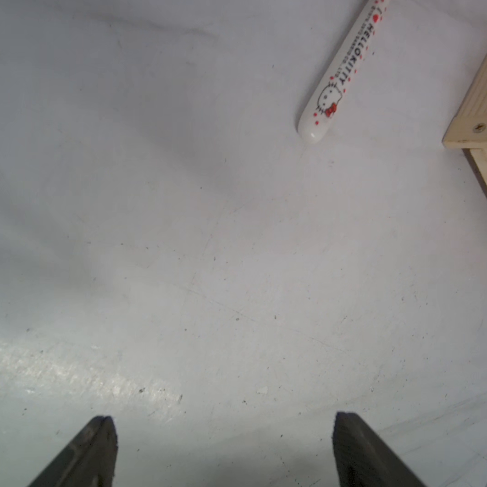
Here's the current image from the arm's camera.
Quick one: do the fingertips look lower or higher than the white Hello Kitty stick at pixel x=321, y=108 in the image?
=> lower
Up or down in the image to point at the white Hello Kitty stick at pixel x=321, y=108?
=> up
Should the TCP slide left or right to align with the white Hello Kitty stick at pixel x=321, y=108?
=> right
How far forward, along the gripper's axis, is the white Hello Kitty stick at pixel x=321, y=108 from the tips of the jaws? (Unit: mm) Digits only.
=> 109
